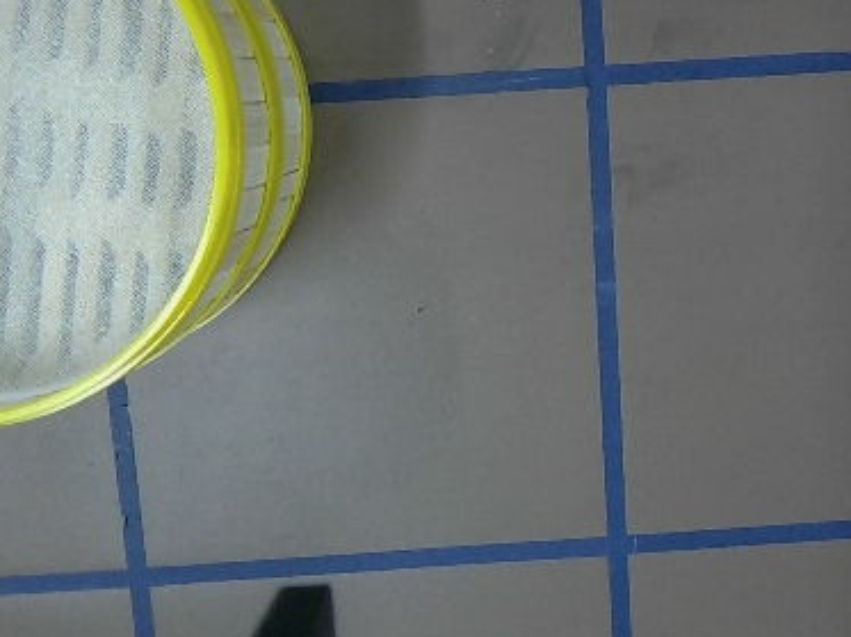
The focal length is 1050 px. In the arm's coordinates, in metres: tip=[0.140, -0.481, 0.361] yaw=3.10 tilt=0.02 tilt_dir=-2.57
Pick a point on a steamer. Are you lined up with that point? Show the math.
Steamer: pixel (42, 119)
Where the gripper would land: (584, 270)
Offset right in the picture ≈ -0.215 m
Offset up in the picture ≈ 0.077 m
Picture right, in the arm's axes = (cos(yaw), sin(yaw)) = (cos(3.10), sin(3.10)) = (-0.999, 0.042)
Picture up, in the arm's axes = (-sin(yaw), cos(yaw)) = (-0.042, -0.999)
Move = offset right · picture right + offset up · picture up = -0.215 · (-0.999, 0.042) + 0.077 · (-0.042, -0.999) = (0.212, -0.086) m
Target = tip + move = (0.140, -0.481) + (0.212, -0.086) = (0.352, -0.567) m
Distance to move = √(0.212² + (-0.086)²) = 0.229 m
Lined up (within 0.02 m)? 0.229 ≥ 0.02, so no
